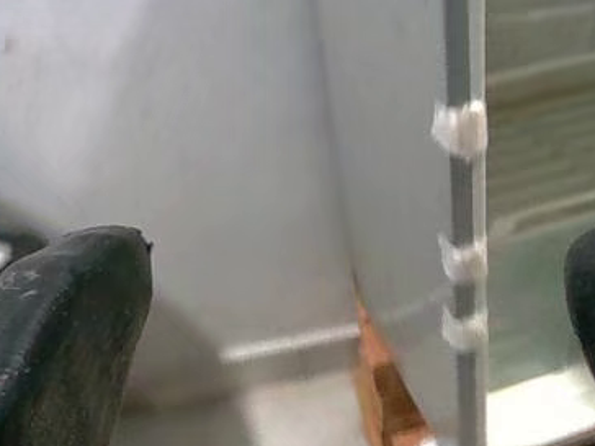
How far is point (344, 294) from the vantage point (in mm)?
1092

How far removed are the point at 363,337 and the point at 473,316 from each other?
41.4cm

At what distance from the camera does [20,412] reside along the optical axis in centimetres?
6.3

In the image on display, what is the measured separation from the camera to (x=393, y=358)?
0.898m

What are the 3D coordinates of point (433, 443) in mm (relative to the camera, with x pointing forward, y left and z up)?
(759, -157, -255)

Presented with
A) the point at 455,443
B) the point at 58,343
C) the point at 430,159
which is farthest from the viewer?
the point at 455,443

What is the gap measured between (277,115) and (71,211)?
327 millimetres

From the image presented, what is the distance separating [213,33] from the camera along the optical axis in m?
0.872

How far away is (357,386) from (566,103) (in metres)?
0.556

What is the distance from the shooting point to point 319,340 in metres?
1.120

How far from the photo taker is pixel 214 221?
3.278ft

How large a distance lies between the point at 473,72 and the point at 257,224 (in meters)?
0.582

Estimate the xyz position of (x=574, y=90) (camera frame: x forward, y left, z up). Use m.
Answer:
(0.876, -0.372, 0.177)

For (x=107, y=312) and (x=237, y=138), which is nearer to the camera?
(x=107, y=312)

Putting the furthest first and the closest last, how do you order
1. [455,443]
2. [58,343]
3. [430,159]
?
[455,443]
[430,159]
[58,343]

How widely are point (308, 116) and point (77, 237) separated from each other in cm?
85.5

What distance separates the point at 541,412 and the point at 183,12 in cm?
65.5

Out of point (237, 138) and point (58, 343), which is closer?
point (58, 343)

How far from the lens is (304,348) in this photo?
3.690 ft

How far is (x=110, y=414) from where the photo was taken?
88mm

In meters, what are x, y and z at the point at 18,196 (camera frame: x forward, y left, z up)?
(0.948, 0.391, 0.036)

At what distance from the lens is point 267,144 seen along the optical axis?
3.116 ft
